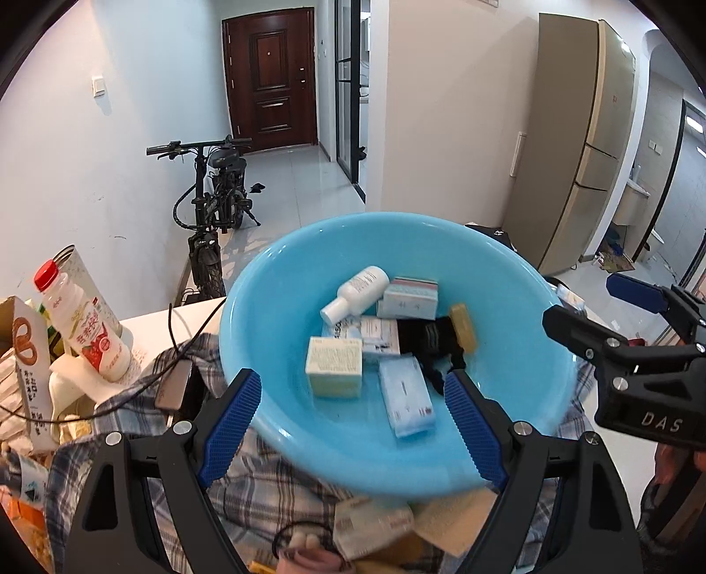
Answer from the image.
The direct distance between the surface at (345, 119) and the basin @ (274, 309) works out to 99.5 inches.
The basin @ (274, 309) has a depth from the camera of 10.0 inches.
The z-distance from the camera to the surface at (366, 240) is 12.6 inches.
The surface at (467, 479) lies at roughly 4.1 inches from the camera.
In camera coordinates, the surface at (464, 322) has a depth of 11.2 inches.
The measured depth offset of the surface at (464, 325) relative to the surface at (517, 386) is 3.1 inches.
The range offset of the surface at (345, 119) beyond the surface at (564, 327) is 80.1 inches.
